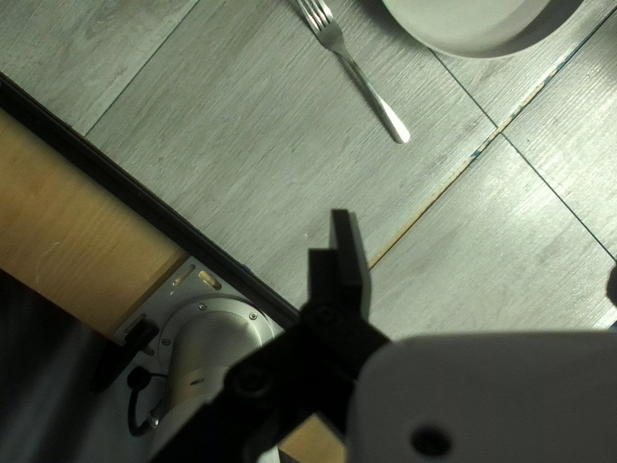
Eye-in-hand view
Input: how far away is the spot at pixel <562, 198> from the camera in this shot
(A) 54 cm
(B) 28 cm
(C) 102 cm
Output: (A)
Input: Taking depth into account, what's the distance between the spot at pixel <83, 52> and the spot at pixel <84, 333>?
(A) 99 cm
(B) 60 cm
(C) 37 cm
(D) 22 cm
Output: (B)
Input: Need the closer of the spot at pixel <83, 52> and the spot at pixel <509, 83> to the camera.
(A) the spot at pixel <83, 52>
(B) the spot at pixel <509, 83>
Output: (A)
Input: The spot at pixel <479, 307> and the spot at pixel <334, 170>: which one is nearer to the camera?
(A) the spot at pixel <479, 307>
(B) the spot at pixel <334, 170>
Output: (B)
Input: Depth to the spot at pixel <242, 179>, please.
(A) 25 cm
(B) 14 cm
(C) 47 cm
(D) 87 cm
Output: (C)
